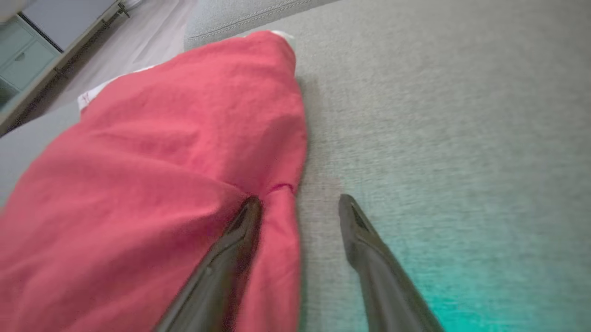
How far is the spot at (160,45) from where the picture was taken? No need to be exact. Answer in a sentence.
The spot at (160,45) has a depth from the camera of 154 centimetres.
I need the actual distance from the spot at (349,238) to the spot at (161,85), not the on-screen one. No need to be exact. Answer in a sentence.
The Euclidean distance from the spot at (349,238) to the spot at (161,85) measures 12 centimetres.
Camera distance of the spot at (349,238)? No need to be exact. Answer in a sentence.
The camera depth at the spot at (349,238) is 8 centimetres.
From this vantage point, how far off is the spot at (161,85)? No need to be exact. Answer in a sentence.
Along the camera's viewing axis, the spot at (161,85) is 11 centimetres out.
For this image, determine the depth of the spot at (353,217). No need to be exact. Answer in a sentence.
The estimated depth of the spot at (353,217) from the camera is 9 centimetres.
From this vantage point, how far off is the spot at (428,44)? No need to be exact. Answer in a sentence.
The distance from the camera to the spot at (428,44) comes out to 14 centimetres.
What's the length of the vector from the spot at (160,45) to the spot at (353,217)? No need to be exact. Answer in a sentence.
distance from the spot at (160,45) to the spot at (353,217) is roughly 199 centimetres
